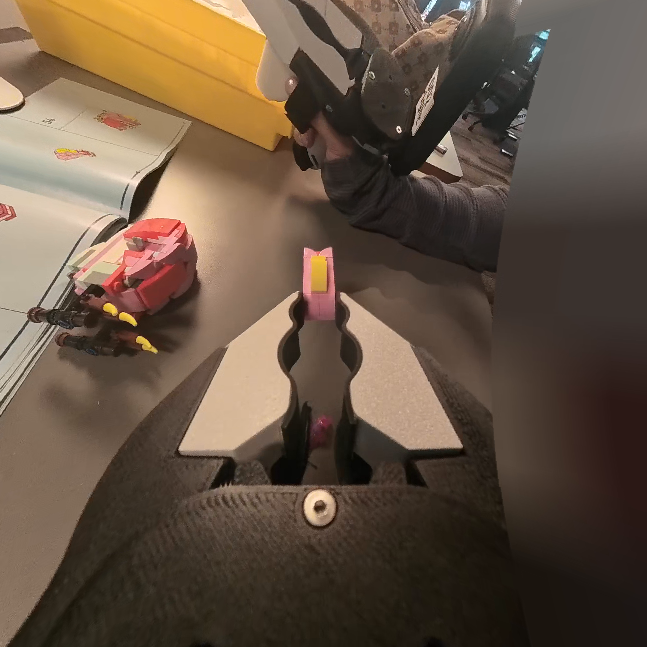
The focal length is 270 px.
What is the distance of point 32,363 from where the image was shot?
0.14 metres

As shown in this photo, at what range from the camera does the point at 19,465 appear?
0.12 meters

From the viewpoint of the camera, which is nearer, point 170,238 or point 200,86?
point 170,238

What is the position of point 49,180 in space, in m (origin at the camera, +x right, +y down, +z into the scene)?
(-0.194, -0.101, 0.192)

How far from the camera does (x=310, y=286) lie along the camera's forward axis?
13.9cm

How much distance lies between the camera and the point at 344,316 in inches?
4.87

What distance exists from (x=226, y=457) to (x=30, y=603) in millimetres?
115

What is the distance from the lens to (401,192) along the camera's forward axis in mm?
287

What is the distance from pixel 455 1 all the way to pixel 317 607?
3325 mm

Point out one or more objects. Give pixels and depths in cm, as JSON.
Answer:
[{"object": "yellow bin", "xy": [157, 52], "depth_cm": 27.3}, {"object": "dark sleeve", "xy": [420, 210], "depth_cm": 29.5}, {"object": "open instruction booklet", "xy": [70, 147], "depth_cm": 21.7}, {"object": "dark table", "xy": [227, 217], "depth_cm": 24.6}]

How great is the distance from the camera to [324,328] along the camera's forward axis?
0.695 ft

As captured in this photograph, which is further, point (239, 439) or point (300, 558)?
point (239, 439)

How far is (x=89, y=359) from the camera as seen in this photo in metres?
0.15

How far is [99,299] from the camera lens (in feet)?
0.41

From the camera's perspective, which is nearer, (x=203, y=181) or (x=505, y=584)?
(x=505, y=584)

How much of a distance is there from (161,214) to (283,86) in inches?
5.44

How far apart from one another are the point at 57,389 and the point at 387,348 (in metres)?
0.16

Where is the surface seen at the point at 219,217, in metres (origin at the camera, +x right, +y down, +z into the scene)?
(-0.093, -0.095, 0.243)
